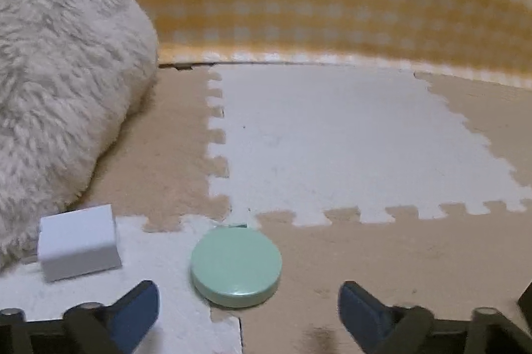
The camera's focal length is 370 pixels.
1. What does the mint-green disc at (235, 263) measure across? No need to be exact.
roughly 5 cm
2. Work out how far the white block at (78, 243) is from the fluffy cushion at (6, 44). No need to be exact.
Estimated: 12 cm.
